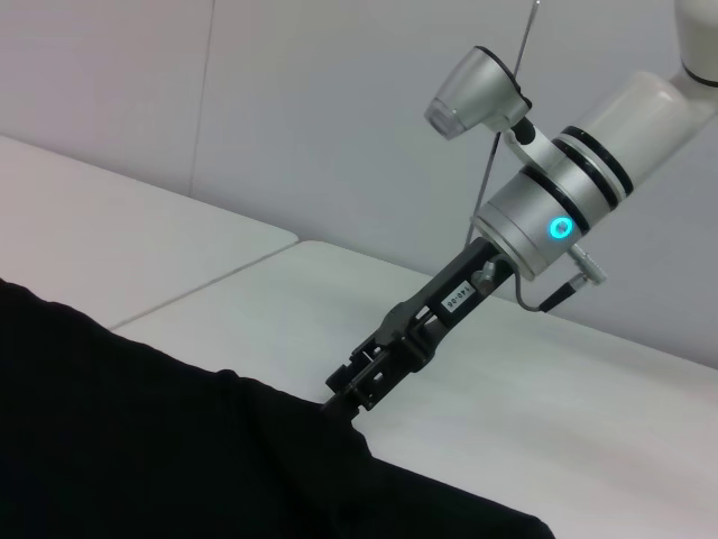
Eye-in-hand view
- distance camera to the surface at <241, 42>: 86.3 cm
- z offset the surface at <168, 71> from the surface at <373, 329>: 25.5 cm
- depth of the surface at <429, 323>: 44.2 cm
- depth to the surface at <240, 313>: 61.9 cm
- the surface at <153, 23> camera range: 89.3 cm
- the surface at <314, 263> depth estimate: 79.5 cm
